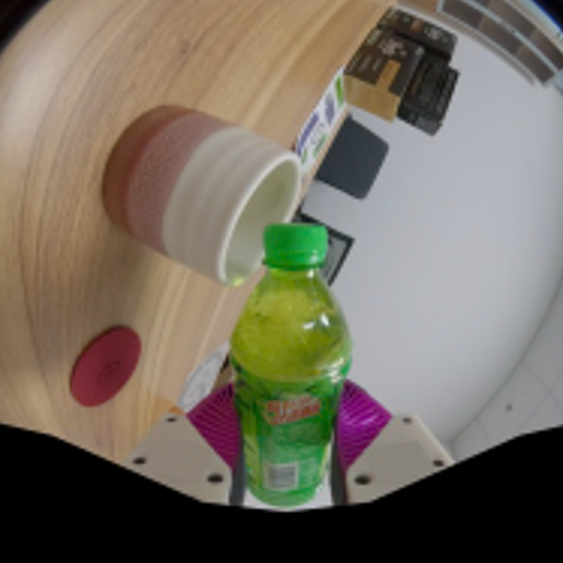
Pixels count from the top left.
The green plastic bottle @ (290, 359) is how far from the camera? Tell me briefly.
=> It's 9.2 centimeters away.
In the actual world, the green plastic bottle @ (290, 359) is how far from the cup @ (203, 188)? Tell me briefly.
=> Straight line: 7.1 centimeters.
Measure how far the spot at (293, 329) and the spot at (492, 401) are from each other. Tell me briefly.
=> Straight line: 244.5 centimeters.
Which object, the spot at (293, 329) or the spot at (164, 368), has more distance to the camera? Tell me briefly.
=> The spot at (164, 368) is the farther one.
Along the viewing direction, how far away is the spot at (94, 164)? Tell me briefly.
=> Approximately 9.3 centimeters.
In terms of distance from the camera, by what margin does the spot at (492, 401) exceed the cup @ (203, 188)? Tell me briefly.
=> by 136.7 centimeters
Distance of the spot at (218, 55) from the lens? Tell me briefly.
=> Approximately 11.2 centimeters.
